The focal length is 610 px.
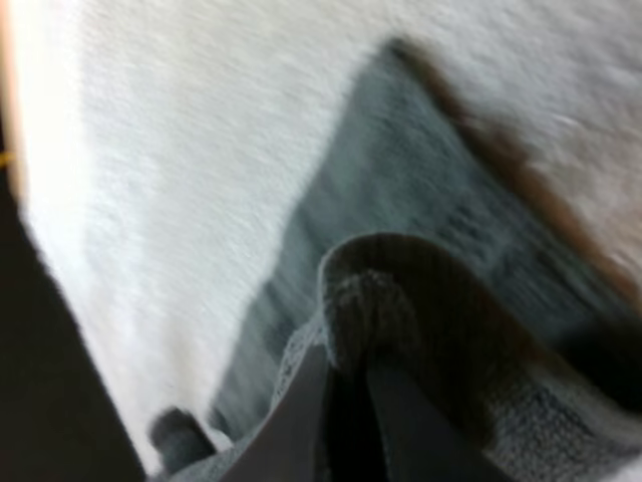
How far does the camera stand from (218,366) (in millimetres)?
350

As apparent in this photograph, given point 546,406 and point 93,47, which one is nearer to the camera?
point 546,406

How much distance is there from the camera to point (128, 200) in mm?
381

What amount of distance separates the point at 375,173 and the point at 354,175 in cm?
1.0

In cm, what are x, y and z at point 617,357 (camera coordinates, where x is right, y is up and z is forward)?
(6.9, -2.6, 14.7)

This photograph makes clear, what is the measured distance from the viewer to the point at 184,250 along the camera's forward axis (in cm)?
33.4

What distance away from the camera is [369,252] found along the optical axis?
4.90 inches

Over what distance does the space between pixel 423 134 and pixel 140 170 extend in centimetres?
21.7

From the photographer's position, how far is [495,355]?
0.132 meters

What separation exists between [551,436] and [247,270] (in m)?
0.174

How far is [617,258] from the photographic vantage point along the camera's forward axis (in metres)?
0.135

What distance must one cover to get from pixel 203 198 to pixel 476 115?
170mm

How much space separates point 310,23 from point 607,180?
104 mm

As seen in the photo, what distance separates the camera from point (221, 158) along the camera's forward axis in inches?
10.45

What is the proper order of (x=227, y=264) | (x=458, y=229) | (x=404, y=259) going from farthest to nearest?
1. (x=227, y=264)
2. (x=458, y=229)
3. (x=404, y=259)

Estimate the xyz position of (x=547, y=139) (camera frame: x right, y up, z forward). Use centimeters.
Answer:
(5.0, 2.5, 14.0)

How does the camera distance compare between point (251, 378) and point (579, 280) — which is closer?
point (579, 280)

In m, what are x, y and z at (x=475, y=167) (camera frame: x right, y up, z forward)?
(0.040, 0.022, 0.165)

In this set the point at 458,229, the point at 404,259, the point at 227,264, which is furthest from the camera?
the point at 227,264

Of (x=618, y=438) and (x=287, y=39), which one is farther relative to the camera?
(x=287, y=39)

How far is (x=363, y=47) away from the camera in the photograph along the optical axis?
0.176 metres

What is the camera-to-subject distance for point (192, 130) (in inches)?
10.96

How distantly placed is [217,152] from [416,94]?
0.123 meters
